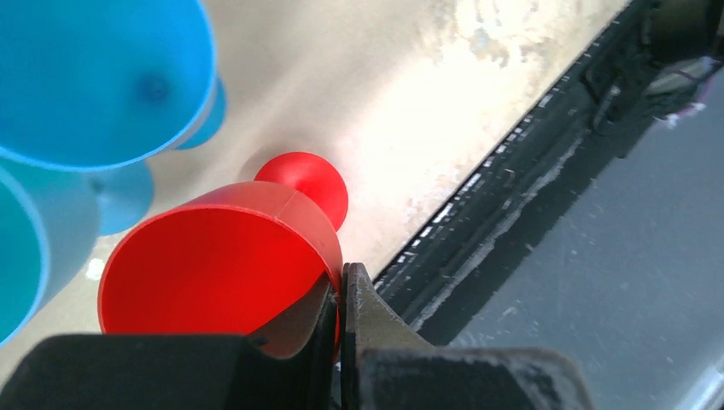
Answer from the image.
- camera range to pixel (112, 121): 0.198 metres
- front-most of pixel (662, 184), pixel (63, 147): pixel (63, 147)
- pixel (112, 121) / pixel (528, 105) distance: 0.351 metres
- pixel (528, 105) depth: 0.368 metres
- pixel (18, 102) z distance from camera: 0.140 metres
